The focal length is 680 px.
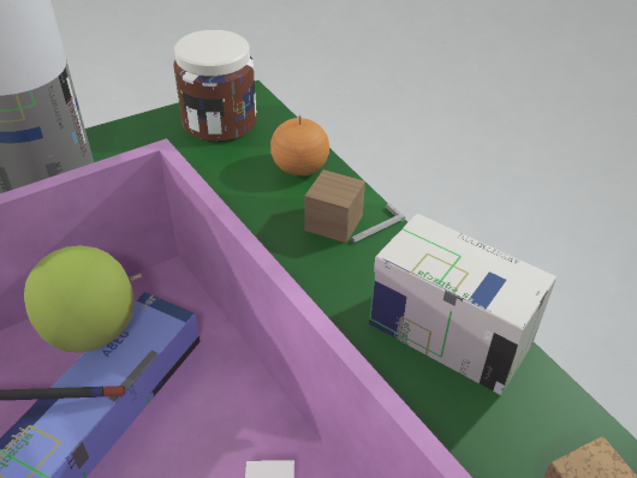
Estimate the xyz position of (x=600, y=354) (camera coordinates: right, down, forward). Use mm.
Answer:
(699, 288, 1657)

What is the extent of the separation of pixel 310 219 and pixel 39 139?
24.1 cm

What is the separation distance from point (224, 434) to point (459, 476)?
0.206m

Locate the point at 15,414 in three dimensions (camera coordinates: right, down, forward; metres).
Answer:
(-0.219, 0.128, 0.509)

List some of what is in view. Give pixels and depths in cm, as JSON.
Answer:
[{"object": "box", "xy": [458, 300], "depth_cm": 49.2}, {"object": "cube", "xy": [334, 205], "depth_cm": 62.4}, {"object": "jar", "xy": [215, 85], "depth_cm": 71.1}]

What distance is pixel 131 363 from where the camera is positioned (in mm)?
498

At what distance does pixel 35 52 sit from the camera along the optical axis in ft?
1.750

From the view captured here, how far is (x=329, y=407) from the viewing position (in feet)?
1.478

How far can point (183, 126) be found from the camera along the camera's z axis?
2.541 ft

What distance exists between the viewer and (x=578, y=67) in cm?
270.8

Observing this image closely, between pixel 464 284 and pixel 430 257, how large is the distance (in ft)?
0.115

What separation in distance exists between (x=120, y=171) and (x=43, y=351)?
0.506 feet

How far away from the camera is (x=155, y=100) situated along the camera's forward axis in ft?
8.112

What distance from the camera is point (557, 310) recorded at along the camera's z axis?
1.762m

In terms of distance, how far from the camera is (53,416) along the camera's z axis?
46.6 centimetres
